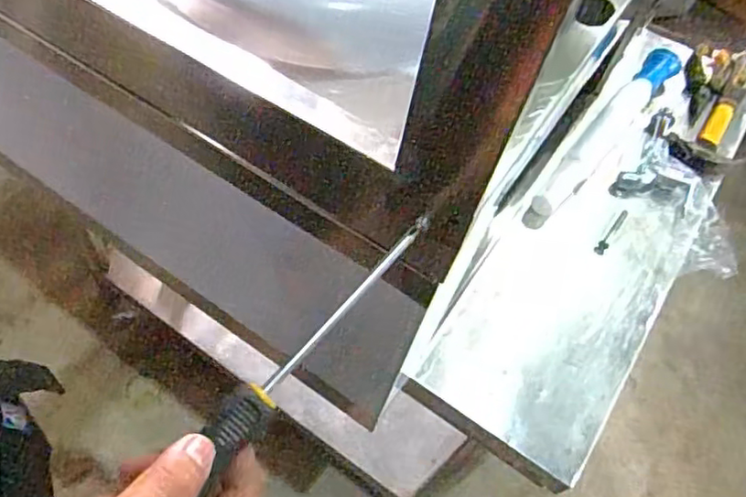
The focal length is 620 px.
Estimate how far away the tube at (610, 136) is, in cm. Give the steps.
Opposite edges: (673, 52), (524, 225)
Physical span: about 30.7 cm
Span in pixels = sqrt((673 - 524)^2 + (225 - 52)^2) = 228 px
Distance from the camera = focal length * physical span / span in pixels = 620 * 30.7 / 228 = 83.5 cm
